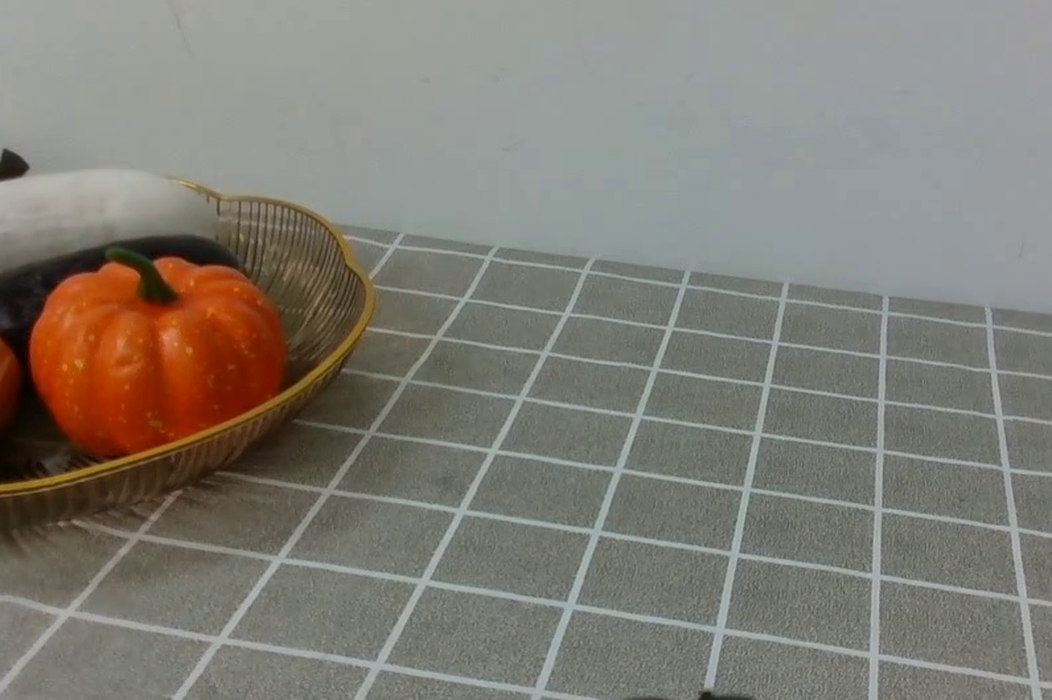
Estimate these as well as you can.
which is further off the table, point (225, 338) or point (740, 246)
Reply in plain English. It's point (225, 338).
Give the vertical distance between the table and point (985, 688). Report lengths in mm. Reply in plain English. Its height is 0 mm.
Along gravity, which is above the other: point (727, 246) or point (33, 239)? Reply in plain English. Point (33, 239) is higher.
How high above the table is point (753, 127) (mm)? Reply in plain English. Its height is 74 mm.
